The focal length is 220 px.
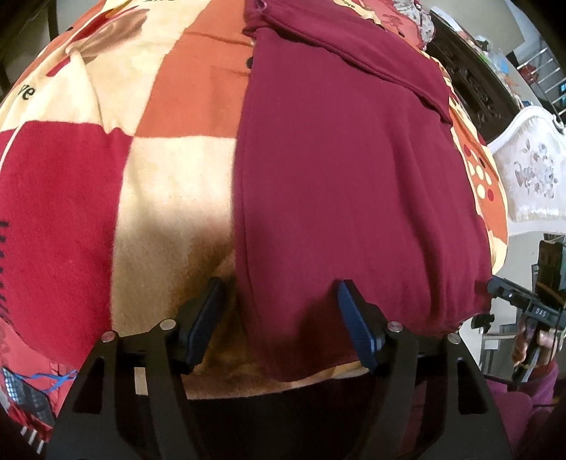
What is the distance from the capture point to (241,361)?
111mm

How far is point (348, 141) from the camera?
0.539 ft

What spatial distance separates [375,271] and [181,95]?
0.20 meters

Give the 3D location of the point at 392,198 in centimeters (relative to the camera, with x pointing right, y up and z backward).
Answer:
(9.4, 2.8, -16.5)

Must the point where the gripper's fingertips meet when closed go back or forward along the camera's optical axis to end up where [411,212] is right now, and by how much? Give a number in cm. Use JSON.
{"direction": "forward", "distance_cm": 3.3}

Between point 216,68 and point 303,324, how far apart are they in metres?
0.21

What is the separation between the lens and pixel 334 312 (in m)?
0.12

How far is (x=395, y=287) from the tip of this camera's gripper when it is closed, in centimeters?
8.9

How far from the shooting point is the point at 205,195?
124 millimetres

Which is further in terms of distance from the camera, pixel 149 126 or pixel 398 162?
pixel 398 162

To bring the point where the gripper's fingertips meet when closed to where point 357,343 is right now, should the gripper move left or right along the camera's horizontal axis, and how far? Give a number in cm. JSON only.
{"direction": "right", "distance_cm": 3.4}

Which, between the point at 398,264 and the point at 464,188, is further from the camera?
the point at 464,188

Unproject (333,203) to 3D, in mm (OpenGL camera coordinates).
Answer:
(36, 19, -143)

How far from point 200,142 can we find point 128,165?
0.166 ft

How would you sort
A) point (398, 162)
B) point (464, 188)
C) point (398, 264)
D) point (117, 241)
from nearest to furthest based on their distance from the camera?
point (117, 241)
point (398, 264)
point (398, 162)
point (464, 188)

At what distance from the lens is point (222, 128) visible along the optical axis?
13.9cm

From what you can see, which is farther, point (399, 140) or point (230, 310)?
point (399, 140)

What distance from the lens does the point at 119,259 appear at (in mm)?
96

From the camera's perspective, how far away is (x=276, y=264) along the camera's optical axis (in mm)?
120

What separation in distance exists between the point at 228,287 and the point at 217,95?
142 mm

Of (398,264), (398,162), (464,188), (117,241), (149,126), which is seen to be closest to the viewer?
(117,241)

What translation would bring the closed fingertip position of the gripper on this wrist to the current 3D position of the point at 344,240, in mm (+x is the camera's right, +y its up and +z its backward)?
(42, 29, -9)

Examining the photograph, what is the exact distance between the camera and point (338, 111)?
0.555 feet

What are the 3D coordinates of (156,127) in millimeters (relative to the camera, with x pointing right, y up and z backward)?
(-86, 72, -121)

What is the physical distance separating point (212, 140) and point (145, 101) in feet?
0.22

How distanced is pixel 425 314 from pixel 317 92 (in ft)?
0.72

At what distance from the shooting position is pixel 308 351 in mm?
117
